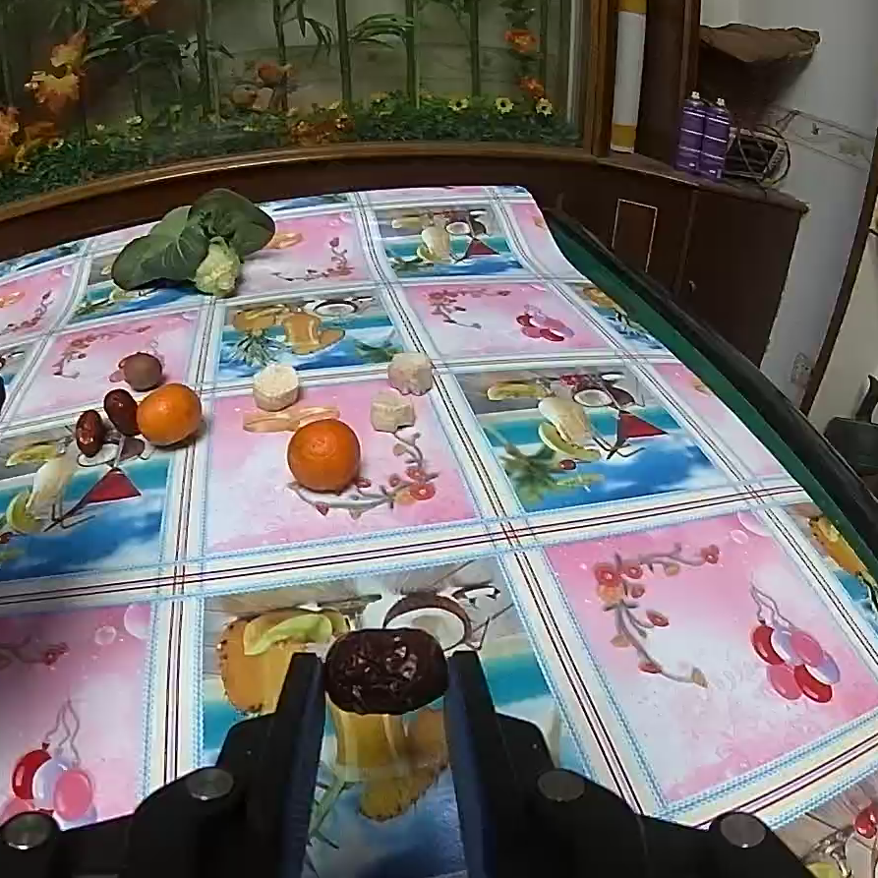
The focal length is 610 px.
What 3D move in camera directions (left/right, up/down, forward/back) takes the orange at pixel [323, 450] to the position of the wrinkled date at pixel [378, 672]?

Right 2.3 centimetres, down 5.9 centimetres, back 14.2 centimetres

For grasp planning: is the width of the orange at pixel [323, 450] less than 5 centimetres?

Yes

